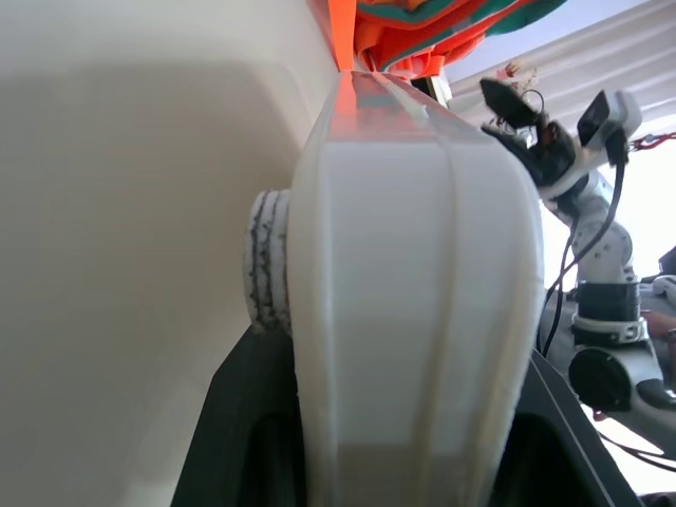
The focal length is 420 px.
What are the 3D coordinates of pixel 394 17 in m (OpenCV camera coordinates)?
(0.046, -0.197, 0.341)

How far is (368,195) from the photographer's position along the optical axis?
55mm

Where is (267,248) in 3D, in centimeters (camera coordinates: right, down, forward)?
(-1.0, -0.1, 6.1)

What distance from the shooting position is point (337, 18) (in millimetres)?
295

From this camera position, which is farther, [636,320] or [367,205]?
[636,320]

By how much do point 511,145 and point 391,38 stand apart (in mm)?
147

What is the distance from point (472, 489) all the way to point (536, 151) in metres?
0.383

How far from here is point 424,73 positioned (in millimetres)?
430

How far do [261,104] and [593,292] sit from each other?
0.361m

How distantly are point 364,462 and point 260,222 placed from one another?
0.037 m

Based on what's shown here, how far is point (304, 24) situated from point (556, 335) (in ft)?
1.215

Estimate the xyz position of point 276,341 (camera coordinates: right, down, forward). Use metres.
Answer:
(-0.011, 0.015, 0.072)

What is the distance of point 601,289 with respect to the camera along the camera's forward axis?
39.0 cm

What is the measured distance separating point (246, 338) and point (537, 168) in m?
0.375

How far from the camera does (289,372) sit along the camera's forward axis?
68mm

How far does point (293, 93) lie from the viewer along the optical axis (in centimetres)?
22.8

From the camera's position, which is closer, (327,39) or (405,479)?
(405,479)

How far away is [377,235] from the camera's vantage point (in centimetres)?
5.4

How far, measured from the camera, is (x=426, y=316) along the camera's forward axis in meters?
0.056

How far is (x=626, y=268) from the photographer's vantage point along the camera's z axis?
383 millimetres
